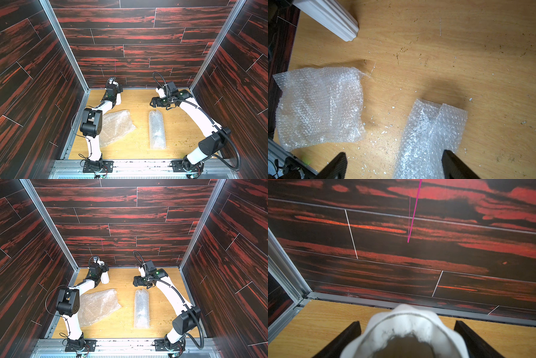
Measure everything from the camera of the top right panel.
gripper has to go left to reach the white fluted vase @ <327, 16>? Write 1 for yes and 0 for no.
1
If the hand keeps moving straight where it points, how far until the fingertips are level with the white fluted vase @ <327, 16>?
About 29.5 centimeters.
